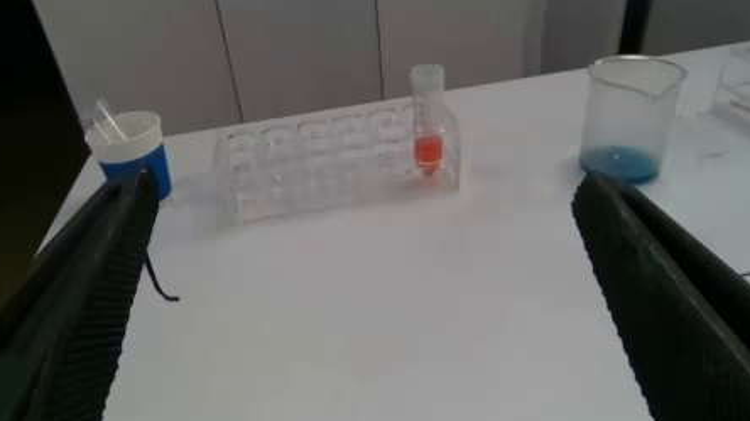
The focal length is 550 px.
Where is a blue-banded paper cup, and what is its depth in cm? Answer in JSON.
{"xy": [130, 154], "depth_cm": 54.7}
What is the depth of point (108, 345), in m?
0.091
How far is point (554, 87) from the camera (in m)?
0.716
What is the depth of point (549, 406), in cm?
34.4
